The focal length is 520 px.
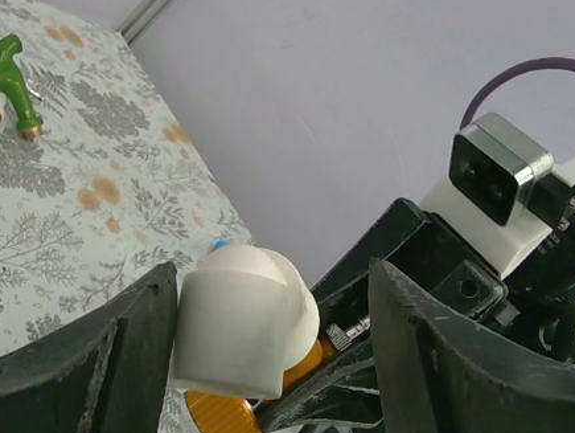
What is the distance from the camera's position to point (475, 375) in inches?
2.86

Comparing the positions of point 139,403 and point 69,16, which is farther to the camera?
point 69,16

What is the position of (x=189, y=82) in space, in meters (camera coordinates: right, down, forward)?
(-0.177, -0.241, 0.930)

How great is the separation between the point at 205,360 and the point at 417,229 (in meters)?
0.170

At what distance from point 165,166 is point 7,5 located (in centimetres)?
29.5

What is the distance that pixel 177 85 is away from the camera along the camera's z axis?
0.938 m

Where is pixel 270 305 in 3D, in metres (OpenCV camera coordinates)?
(-0.004, 0.020, 0.119)

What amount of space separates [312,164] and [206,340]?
75.8 cm

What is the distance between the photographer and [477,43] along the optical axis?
756mm

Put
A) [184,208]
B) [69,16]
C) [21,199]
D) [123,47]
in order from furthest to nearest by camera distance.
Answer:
[123,47]
[69,16]
[184,208]
[21,199]

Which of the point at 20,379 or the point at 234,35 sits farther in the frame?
the point at 234,35

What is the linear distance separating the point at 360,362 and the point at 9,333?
0.989 ft

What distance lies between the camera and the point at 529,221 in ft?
0.821

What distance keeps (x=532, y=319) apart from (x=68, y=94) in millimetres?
595

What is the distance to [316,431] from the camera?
0.637 metres

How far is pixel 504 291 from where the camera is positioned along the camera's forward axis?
0.795 ft

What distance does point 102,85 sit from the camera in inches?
29.57

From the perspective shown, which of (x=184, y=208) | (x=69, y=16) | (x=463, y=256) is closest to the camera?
(x=463, y=256)

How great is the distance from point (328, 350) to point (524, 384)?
18.0cm

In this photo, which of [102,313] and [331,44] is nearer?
[102,313]

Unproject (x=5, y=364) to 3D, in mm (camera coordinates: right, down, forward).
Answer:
(-44, 23, 79)

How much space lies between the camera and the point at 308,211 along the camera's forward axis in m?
0.872

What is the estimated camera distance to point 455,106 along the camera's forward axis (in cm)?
77.6
